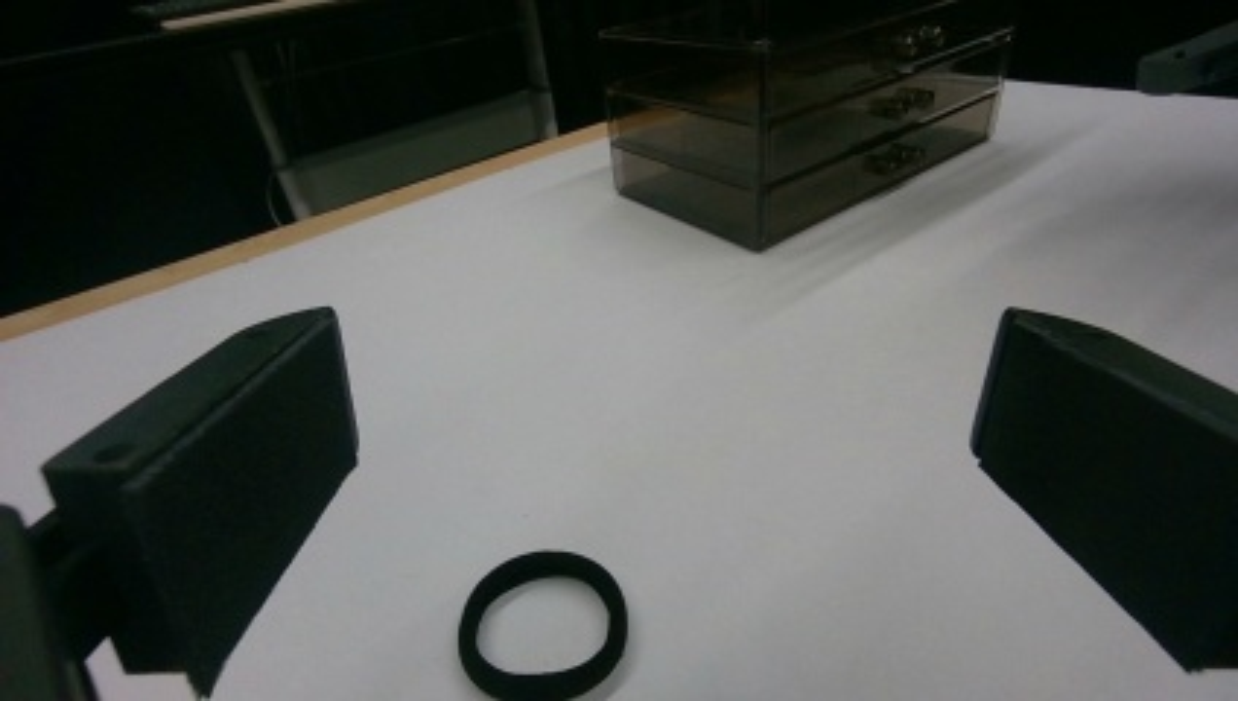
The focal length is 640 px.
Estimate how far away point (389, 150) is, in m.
1.595
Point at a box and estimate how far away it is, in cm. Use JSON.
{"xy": [781, 112], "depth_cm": 31.1}
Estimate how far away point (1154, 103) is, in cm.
48.1
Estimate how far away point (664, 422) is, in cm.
24.4
